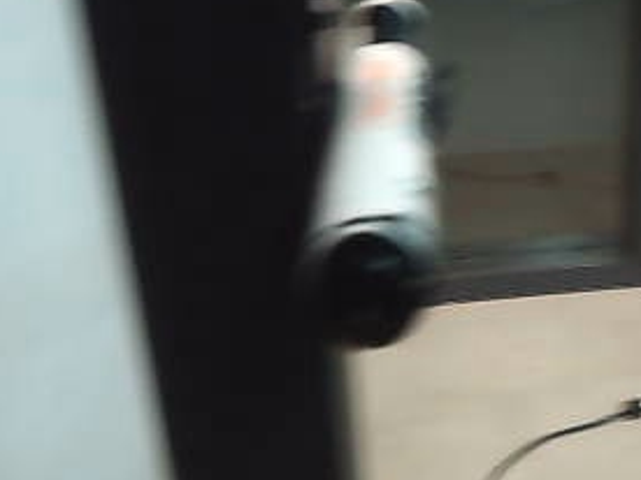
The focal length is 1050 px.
**Find the depth of pixel 526,207.**
roughly 169 centimetres

**Compute the depth of pixel 298,223 in camera coordinates.**
roughly 17 centimetres

**Is pixel 502,117 nearer to the camera than pixel 293,365, or the other way round?**
pixel 293,365

**Work out how far pixel 321,451 is from the camera's viewpoint.**
roughly 19 centimetres

**Depth reading at pixel 224,31?**
roughly 16 centimetres

**Pixel 133,126 — depth?**
roughly 18 centimetres

